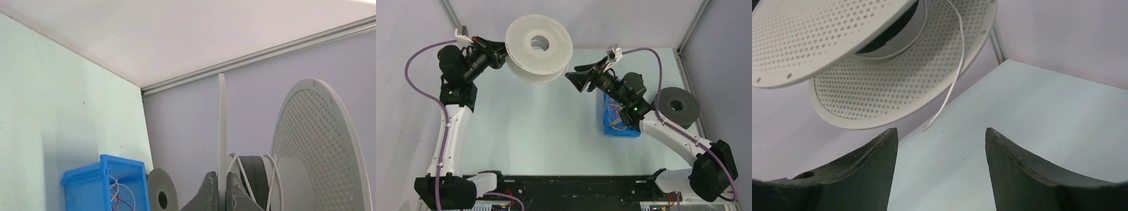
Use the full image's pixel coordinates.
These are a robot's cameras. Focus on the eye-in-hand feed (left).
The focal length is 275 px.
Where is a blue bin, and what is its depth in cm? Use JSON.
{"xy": [87, 192], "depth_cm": 54.8}
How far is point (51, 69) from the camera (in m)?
0.61
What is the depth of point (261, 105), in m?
0.96
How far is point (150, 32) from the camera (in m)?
0.71
